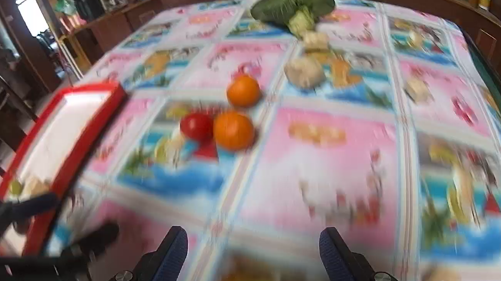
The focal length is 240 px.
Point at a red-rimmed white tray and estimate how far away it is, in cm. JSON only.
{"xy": [52, 153], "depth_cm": 27.2}
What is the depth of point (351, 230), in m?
0.155
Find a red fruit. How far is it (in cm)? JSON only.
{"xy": [195, 125], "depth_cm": 20.9}
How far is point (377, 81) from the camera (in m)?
0.240
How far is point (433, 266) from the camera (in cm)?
12.3
